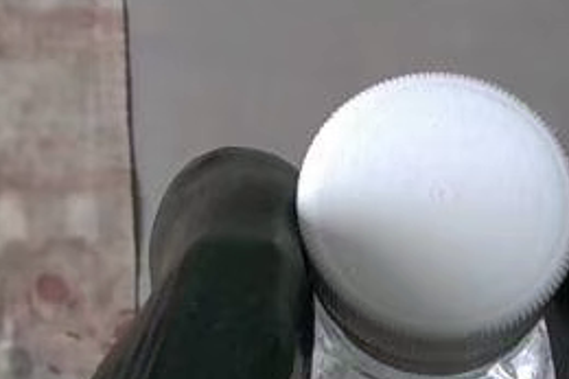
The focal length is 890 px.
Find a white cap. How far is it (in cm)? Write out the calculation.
Pixel: (438, 207)
Endpoints: (398, 80), (487, 362)
Size in the image = sqrt((487 - 398)**2 + (362 - 80)**2) = 296 px
Actual size ~ 2.8 cm
Distance = focal length * actual size / size in the image = 890 * 2.8 / 296 = 8.4 cm
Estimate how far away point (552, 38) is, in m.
0.645
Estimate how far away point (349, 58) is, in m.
0.639
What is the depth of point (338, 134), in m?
0.084
